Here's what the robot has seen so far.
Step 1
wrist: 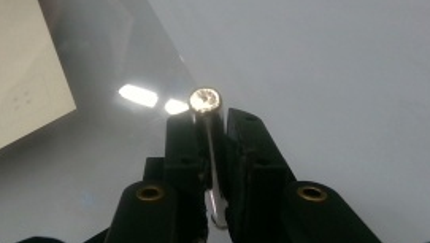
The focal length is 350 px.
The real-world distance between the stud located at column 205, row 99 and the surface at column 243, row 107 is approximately 9.3 cm.
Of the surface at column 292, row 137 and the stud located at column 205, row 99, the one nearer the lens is the stud located at column 205, row 99.
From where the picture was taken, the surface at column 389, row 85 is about 19.7 cm away.
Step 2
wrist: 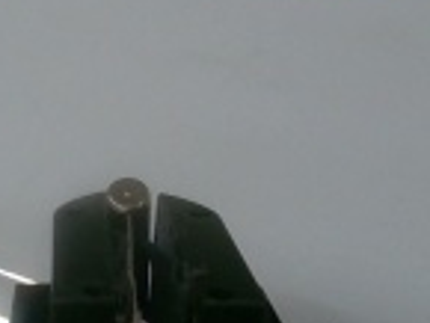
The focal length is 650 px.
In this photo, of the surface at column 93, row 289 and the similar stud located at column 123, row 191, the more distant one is the similar stud located at column 123, row 191.
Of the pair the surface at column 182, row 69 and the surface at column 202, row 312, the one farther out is the surface at column 182, row 69.
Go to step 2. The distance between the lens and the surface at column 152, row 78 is 20.9 cm.
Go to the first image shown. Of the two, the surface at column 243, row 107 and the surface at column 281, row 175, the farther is the surface at column 243, row 107.
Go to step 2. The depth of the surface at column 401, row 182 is 18.3 cm.
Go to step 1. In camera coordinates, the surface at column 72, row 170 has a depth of 17.1 cm.
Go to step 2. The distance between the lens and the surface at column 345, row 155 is 18.9 cm.
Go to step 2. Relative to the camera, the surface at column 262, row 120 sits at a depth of 19.7 cm.
